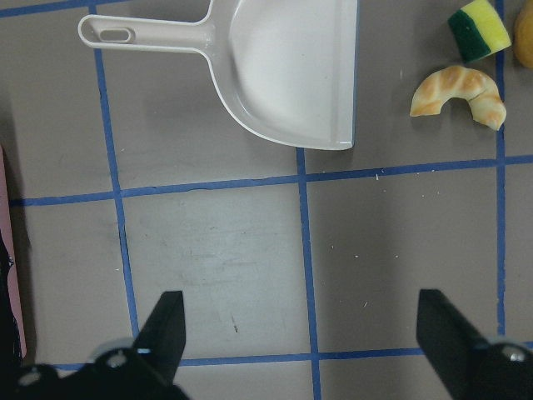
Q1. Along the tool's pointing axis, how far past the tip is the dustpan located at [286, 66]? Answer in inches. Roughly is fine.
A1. 13 inches

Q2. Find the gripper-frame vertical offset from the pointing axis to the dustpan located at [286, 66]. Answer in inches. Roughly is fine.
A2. up by 5 inches

